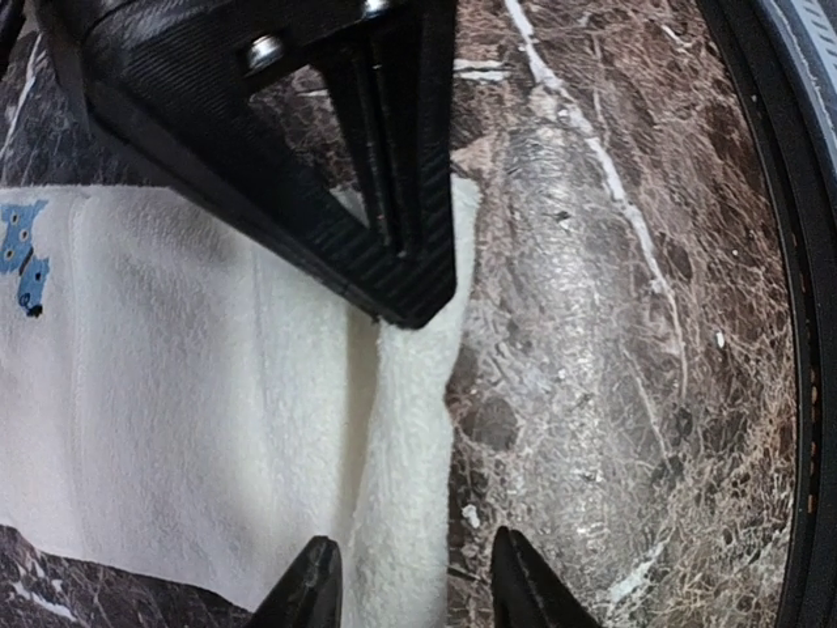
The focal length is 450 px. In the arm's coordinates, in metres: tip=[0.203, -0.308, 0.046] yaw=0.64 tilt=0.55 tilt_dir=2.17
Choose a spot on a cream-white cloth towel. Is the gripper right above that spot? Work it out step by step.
Cream-white cloth towel: at (207, 415)
Going straight down, the gripper lands at: (417, 547)
Gap right in the picture ≈ -0.064 m
Gap up in the picture ≈ 0.029 m
Picture right, in the arm's axes = (cos(yaw), sin(yaw)) = (cos(0.64), sin(0.64)) = (0.802, 0.597)
Picture up, in the arm's axes = (-sin(yaw), cos(yaw)) = (-0.597, 0.802)
Move = gap right × picture right + gap up × picture up = -0.064 × (0.802, 0.597) + 0.029 × (-0.597, 0.802) = (-0.069, -0.015) m
New position = tip + move = (0.203, -0.308) + (-0.069, -0.015) = (0.134, -0.323) m
Length of the move = √((-0.069)² + (-0.015)²) = 0.071 m
Lined up (within 0.02 m)? 0.071 ≥ 0.02, so no
